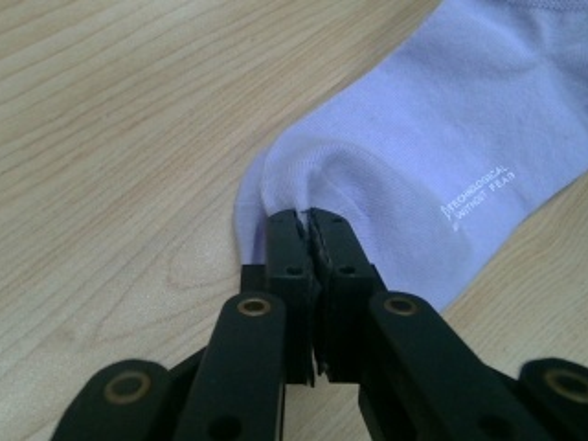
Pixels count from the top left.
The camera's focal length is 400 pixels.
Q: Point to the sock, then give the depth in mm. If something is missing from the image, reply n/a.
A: column 425, row 155, 153 mm
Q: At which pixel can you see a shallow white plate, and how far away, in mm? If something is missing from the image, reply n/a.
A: n/a
